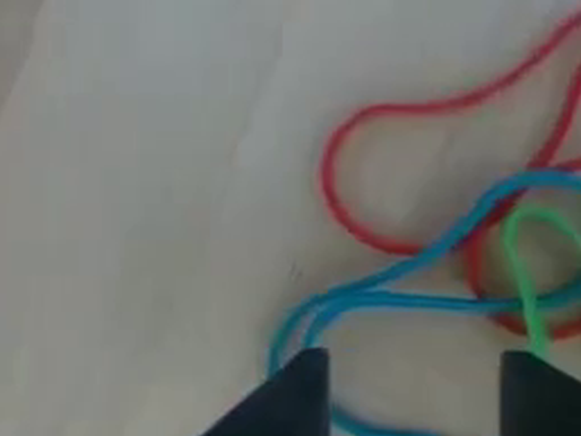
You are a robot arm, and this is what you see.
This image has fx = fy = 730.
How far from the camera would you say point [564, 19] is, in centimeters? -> roughly 14.4 cm
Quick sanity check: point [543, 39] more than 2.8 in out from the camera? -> yes
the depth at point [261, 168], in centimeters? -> roughly 15.2 cm
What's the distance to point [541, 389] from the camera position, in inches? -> roughly 3.4 in
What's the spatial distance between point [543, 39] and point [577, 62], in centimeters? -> roughly 0.8 cm
